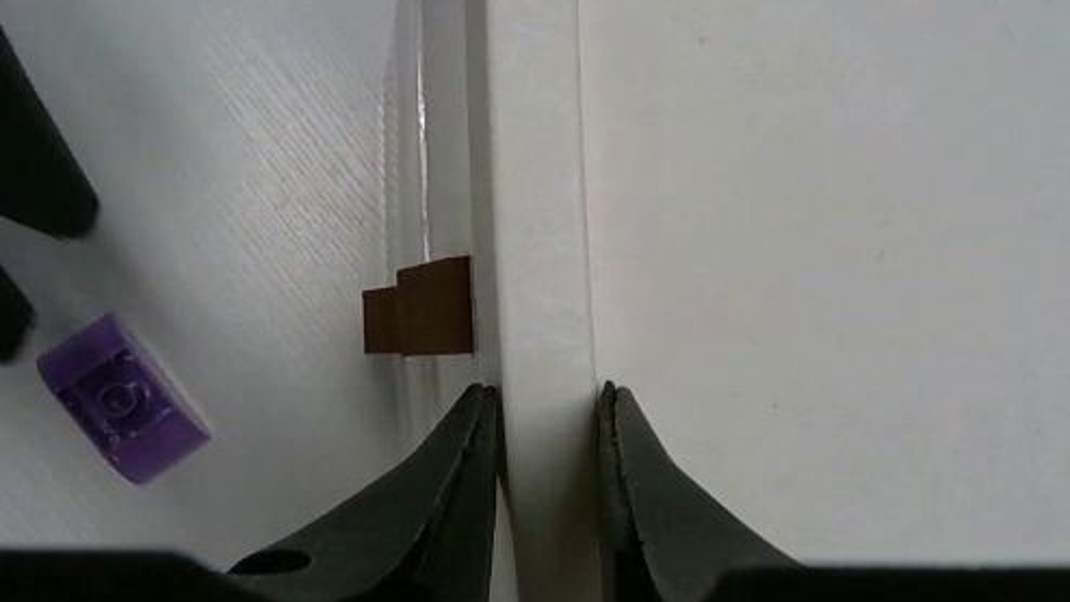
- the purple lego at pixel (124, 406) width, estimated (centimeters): 3
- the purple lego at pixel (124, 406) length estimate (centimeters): 6
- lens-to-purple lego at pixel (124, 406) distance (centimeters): 32
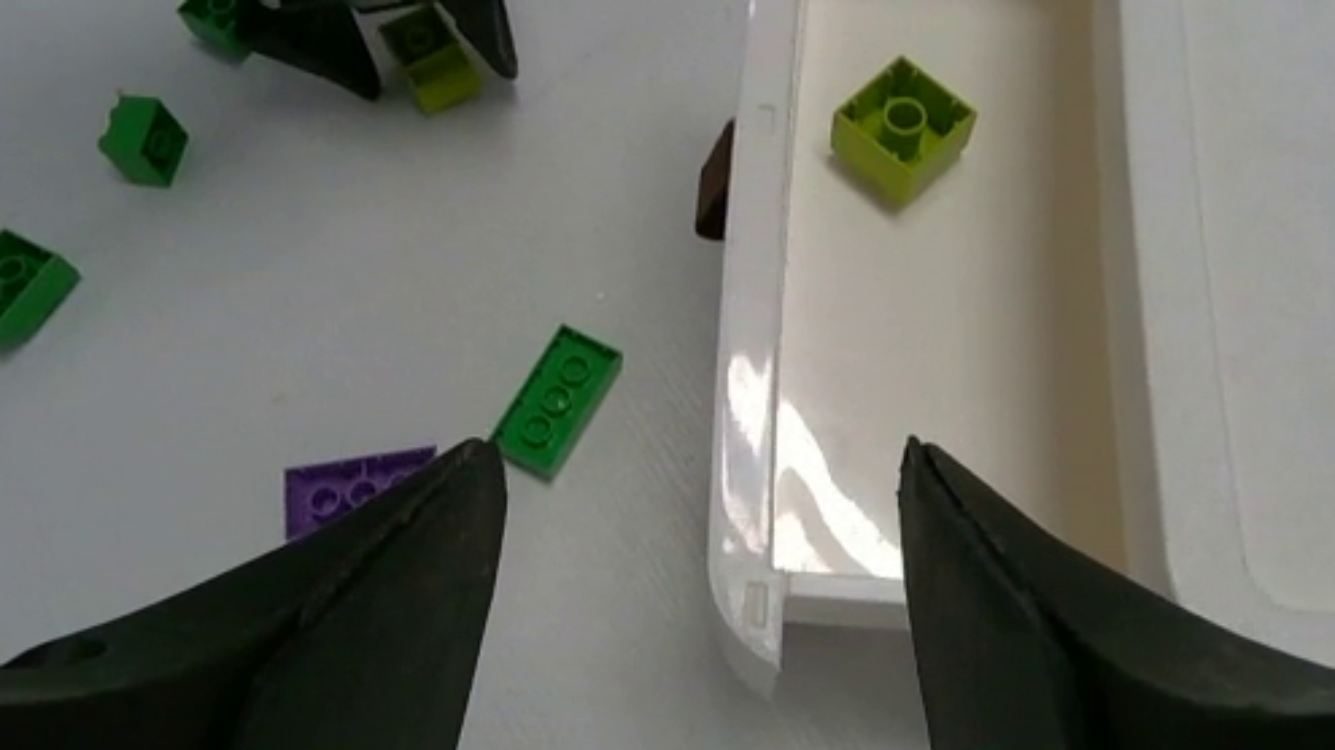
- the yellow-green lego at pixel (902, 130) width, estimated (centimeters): 4
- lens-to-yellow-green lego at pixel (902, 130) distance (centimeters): 34
